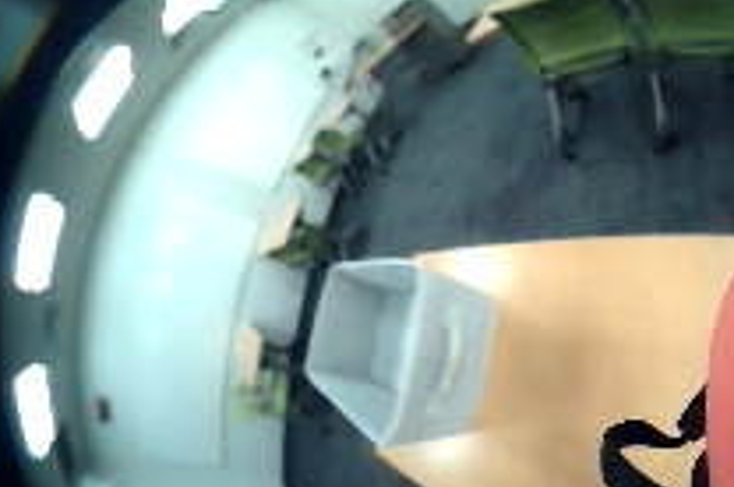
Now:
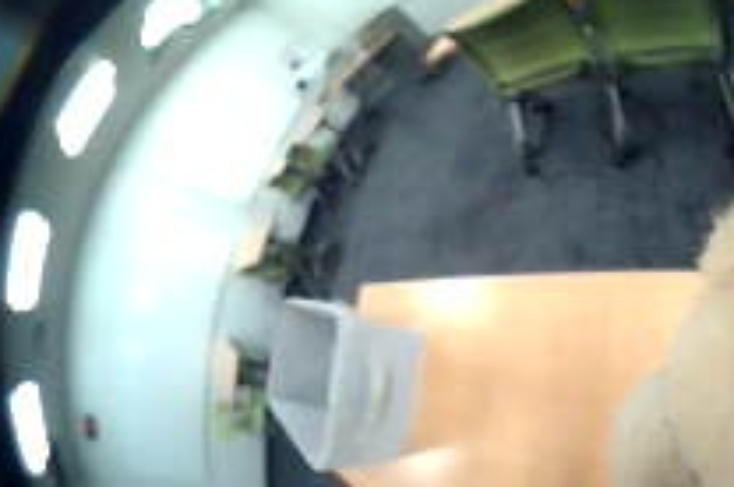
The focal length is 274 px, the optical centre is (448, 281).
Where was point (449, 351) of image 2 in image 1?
[528, 314]
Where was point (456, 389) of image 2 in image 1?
[538, 355]
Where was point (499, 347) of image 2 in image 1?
[587, 307]
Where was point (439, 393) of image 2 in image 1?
[516, 360]
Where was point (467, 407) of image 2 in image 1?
[551, 373]
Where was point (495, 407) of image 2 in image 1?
[584, 371]
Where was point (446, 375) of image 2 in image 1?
[524, 340]
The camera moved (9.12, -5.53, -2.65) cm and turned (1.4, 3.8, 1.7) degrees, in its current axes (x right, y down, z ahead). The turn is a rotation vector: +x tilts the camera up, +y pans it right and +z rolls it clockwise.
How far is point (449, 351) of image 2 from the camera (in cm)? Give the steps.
In image 1: (528, 314)
Lens distortion: small
Corrected for the turn = (528, 314) rotated by (-1.4, -3.8, -1.7) degrees = (510, 318)
Disparity in x = 510 - 449 = 61 px
Pixels from centre = 510 - 448 = 62 px
Depth = (focal length * move right - pixels from centre * move ahead) / disparity = (274 * 9.12 - 62 * (-2.65)) / 61 = (2498.88 - (-164.3)) / 61 = 2663.18 / 61 = 43.7 cm
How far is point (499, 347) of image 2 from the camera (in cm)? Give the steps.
In image 1: (587, 307)
Lens distortion: too large to triangulate
Depth by eye ≈ 37.8 cm
